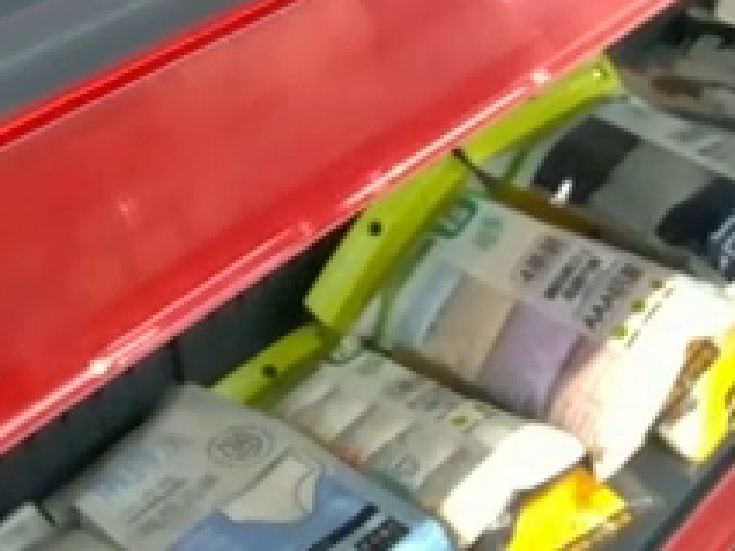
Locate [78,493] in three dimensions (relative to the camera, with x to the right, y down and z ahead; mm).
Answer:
(-163, 123, 630)

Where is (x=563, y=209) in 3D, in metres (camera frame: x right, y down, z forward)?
(0.123, -0.039, 0.740)

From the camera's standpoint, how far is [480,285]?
0.720 metres

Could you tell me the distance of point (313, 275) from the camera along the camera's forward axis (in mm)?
765

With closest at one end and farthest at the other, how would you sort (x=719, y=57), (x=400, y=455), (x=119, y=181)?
(x=119, y=181) → (x=400, y=455) → (x=719, y=57)

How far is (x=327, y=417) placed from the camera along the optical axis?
66.9cm

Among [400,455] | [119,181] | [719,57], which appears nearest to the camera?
[119,181]

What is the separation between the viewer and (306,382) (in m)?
0.713

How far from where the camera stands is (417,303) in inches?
28.99

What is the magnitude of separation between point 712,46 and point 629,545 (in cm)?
52.4

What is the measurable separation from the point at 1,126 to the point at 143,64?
0.025 metres

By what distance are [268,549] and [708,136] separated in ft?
1.329

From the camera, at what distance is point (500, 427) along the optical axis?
645mm

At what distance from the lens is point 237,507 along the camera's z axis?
603mm

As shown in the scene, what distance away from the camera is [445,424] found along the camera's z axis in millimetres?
649

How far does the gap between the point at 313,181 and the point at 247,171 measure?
1.4 centimetres

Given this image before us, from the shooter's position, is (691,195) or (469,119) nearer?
(469,119)

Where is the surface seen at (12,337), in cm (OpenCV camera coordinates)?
(-5.1, 0.9, 16.3)

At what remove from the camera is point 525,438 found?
64.1 cm

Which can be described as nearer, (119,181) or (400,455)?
(119,181)

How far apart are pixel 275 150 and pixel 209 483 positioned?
1.483 feet

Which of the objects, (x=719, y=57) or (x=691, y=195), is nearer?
(x=691, y=195)

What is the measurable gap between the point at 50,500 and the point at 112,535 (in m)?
0.073
